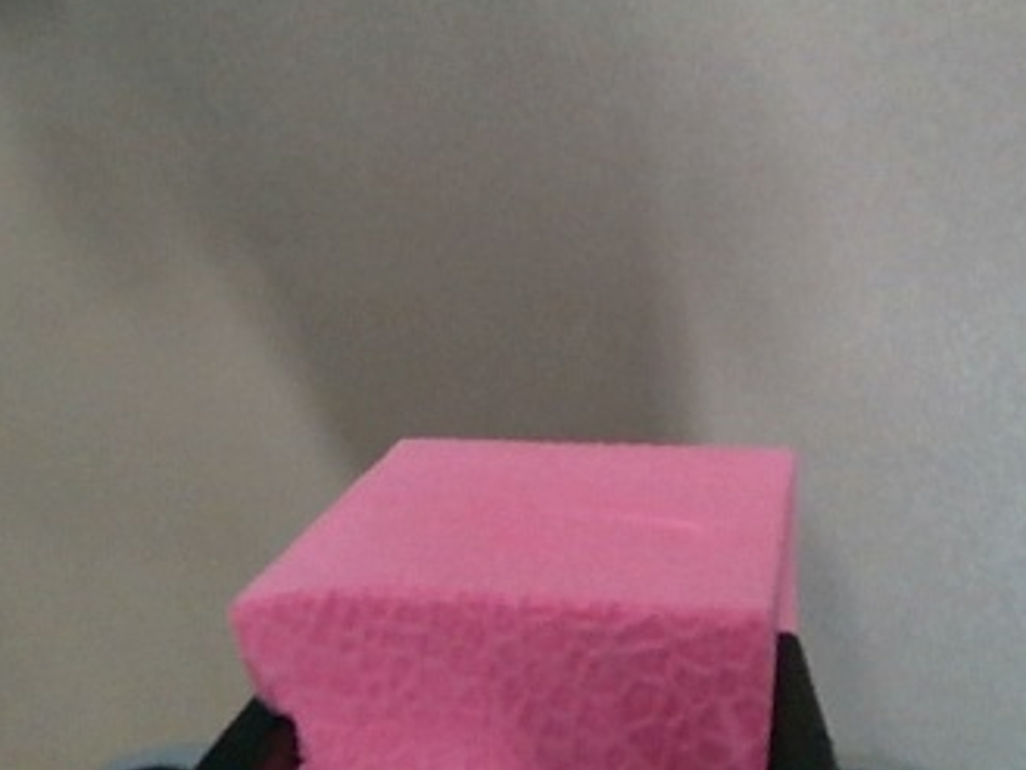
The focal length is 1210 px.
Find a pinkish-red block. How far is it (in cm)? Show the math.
Pixel: (513, 643)
Opposite edges: (297, 724), (768, 724)
Span in the image = 768 - 297 = 471 px
Actual span ~ 5.1 cm
Distance = focal length * actual span / span in the image = 1210 * 5.1 / 471 = 13.1 cm
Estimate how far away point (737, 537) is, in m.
0.137
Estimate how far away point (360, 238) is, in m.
0.235
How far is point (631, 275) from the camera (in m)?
0.229
